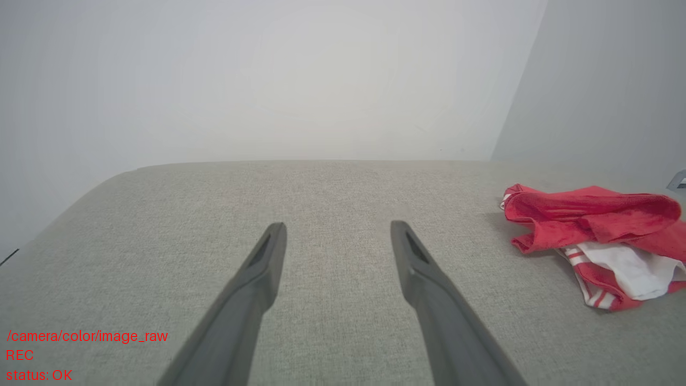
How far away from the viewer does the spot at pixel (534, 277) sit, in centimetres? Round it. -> Depth: 25 cm.
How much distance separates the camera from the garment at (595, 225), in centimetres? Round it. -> The garment at (595, 225) sits about 25 cm away.
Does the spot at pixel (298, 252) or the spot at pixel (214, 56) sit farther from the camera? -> Probably the spot at pixel (214, 56).
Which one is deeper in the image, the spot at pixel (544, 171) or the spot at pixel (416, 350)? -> Looks like the spot at pixel (544, 171).
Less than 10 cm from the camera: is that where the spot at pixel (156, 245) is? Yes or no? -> no
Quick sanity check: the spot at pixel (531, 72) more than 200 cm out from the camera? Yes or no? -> no
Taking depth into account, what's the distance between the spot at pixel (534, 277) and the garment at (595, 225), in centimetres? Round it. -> Roughly 8 cm in a straight line.
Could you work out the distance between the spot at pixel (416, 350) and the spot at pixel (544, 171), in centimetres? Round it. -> Just about 45 cm.
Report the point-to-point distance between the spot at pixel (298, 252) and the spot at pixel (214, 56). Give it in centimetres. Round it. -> roughly 49 cm
